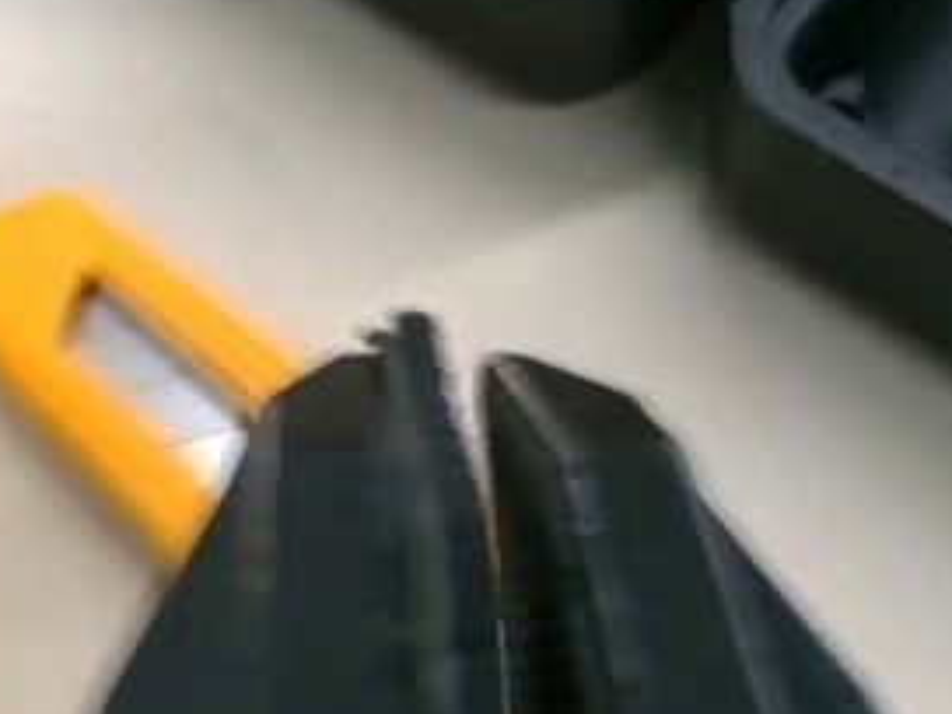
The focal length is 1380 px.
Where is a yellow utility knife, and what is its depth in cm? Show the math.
Location: (138, 372)
Opposite edges: (43, 427), (189, 281)
Size in the image = sqrt((189 - 43)**2 + (427 - 281)**2) = 206 px
Physical size ~ 2.5 cm
Distance = focal length * physical size / size in the image = 1380 * 2.5 / 206 = 16.7 cm
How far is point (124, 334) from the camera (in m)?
0.173
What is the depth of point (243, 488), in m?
0.075
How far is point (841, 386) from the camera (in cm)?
16.6
